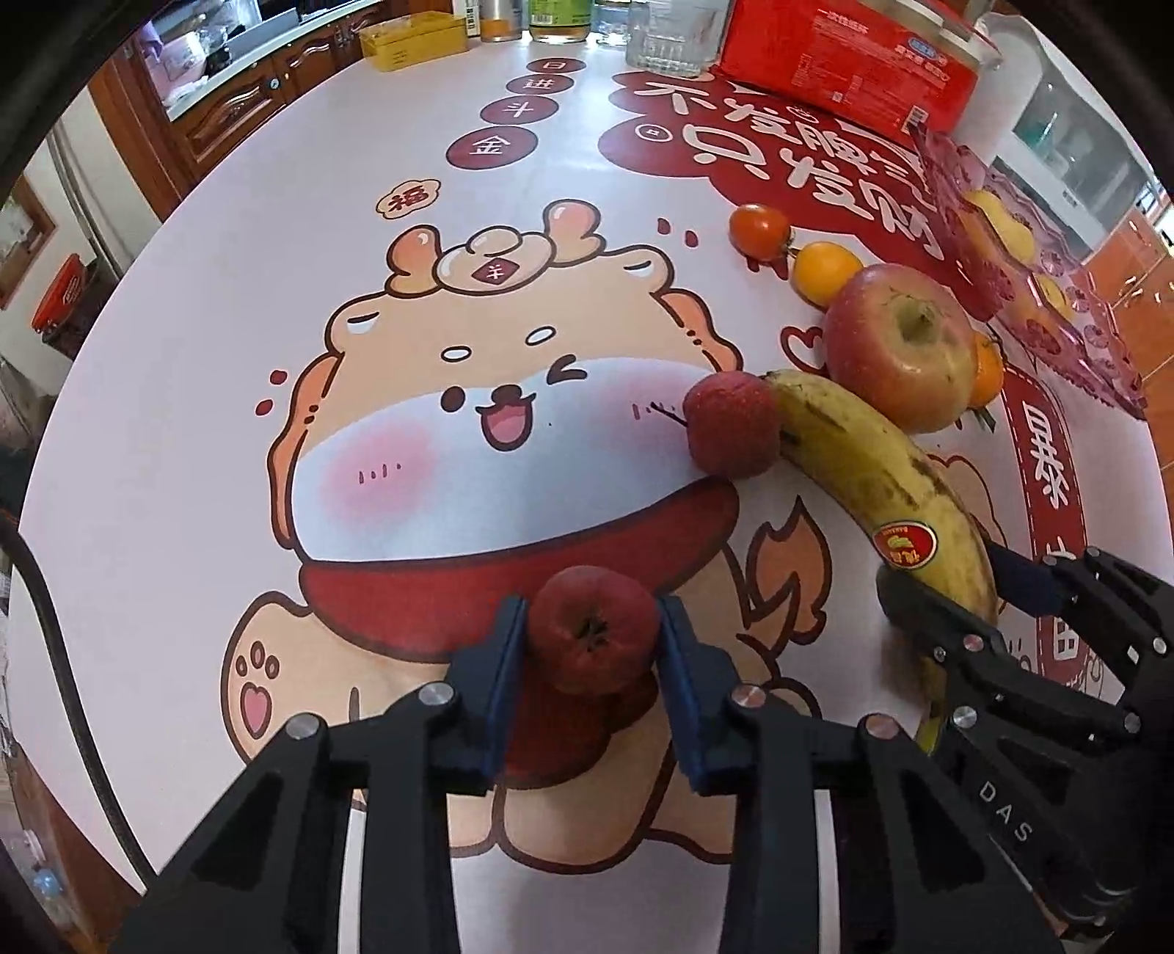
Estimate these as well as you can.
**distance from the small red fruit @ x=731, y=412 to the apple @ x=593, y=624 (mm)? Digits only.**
68

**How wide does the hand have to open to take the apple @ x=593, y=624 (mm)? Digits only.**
31

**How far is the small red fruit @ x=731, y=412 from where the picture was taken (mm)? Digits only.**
120

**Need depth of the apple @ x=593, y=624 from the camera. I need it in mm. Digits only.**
101

